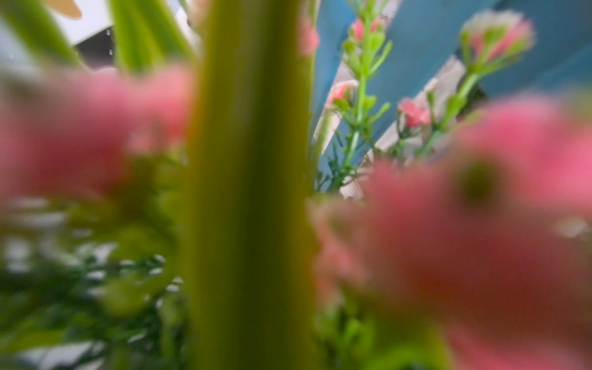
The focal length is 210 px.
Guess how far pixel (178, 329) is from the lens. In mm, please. It's 90 millimeters away.
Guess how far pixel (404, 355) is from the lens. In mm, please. It's 84 millimeters away.
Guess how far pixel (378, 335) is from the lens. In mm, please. It's 85 millimeters away.
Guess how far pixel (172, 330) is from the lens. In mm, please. It's 90 millimeters away.
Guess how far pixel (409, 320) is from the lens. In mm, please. It's 83 millimeters away.
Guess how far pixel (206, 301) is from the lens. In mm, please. It's 82 millimeters away.
